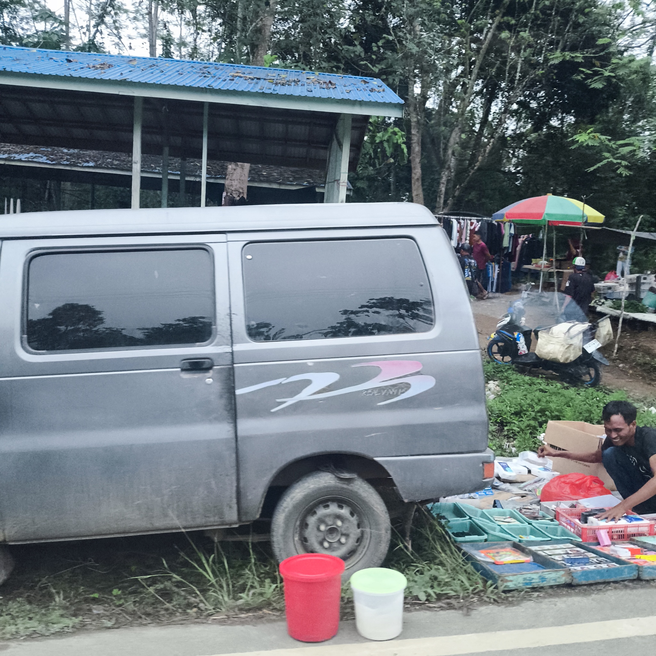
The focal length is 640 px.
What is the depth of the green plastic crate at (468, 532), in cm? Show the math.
Opposite edges: (444, 523), (487, 539)
True size: about 31.4 cm
Size in the image = sqrt((487 - 444)^2 + (539 - 523)^2) = 46 px
Depth = focal length * true size / size in the image = 640 * 31.4 / 46 = 436.9 cm
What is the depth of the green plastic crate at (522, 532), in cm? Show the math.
Opposite edges: (501, 526), (551, 539)
True size: about 35.4 cm
Size in the image = sqrt((551 - 501)^2 + (539 - 526)^2) = 52 px
Depth = focal length * true size / size in the image = 640 * 35.4 / 52 = 435.7 cm
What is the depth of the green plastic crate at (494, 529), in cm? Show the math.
Opposite edges: (471, 518), (516, 540)
True size: about 33.5 cm
Size in the image = sqrt((516 - 471)^2 + (540 - 518)^2) = 50 px
Depth = focal length * true size / size in the image = 640 * 33.5 / 50 = 428.8 cm
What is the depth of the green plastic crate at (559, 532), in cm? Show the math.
Opposite edges: (532, 521), (581, 540)
True size: about 36.1 cm
Size in the image = sqrt((581 - 532)^2 + (540 - 521)^2) = 53 px
Depth = focal length * true size / size in the image = 640 * 36.1 / 53 = 435.9 cm
